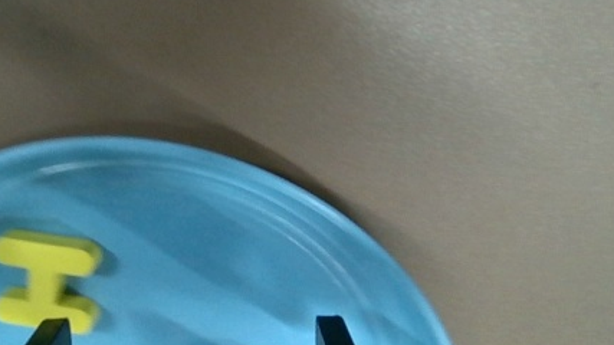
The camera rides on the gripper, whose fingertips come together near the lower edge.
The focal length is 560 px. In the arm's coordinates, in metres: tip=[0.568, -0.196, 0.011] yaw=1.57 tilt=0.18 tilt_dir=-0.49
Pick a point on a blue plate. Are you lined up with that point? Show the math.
Blue plate: at (225, 256)
Going straight down, the gripper lands at: (199, 310)
Gap right in the picture: about 0.009 m
Gap up in the picture: about 0.019 m
Picture right, in the arm's axes = (cos(yaw), sin(yaw)) = (cos(1.57), sin(1.57)) = (0.001, 1.000)
Picture up, in the arm's axes = (-sin(yaw), cos(yaw)) = (-1.000, 0.001)
Move = gap right * picture right + gap up * picture up = 0.009 * (0.001, 1.000) + 0.019 * (-1.000, 0.001) = (-0.019, 0.009) m
Target = tip + move = (0.568, -0.196) + (-0.019, 0.009) = (0.549, -0.187) m
Length of the move = sqrt((-0.019)^2 + 0.009^2) = 0.021 m
Lined up (within 0.02 m)? 0.021 >= 0.02, so no
